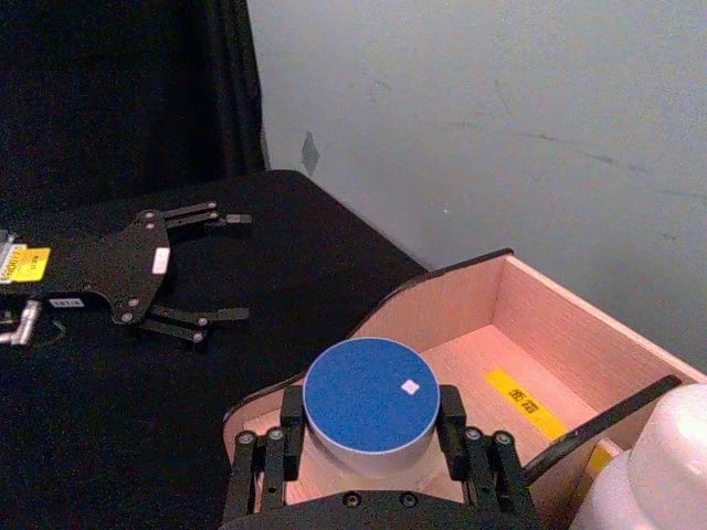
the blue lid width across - 4.6 centimeters
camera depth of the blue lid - 15.0 centimeters
